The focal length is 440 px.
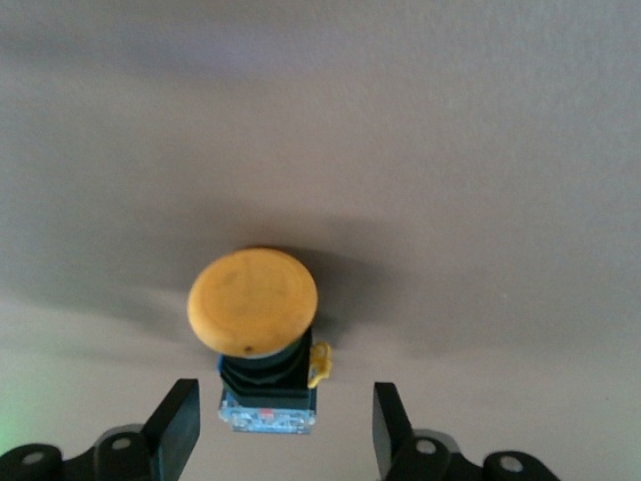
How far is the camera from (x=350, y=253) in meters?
0.145

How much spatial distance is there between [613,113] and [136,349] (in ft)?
0.615

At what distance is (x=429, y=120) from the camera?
0.112 meters

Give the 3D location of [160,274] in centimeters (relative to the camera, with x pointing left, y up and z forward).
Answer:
(5.7, -1.2, 15.6)

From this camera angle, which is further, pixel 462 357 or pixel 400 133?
pixel 462 357

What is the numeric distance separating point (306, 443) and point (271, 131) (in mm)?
194

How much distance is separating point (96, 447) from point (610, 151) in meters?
0.153

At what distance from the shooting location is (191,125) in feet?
0.380

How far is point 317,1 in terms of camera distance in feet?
0.312

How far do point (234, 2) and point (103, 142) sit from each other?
0.175 ft

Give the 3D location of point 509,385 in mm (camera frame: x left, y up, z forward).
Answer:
(-84, -65, 196)

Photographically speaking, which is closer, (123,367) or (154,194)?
(154,194)

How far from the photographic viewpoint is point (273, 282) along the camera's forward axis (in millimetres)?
131

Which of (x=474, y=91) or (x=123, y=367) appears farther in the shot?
(x=123, y=367)

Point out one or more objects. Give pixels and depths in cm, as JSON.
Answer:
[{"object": "round orange cap", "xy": [253, 301], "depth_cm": 12.8}]

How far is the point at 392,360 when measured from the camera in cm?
18.6

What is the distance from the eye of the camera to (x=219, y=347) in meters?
0.121

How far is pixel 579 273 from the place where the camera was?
147 millimetres
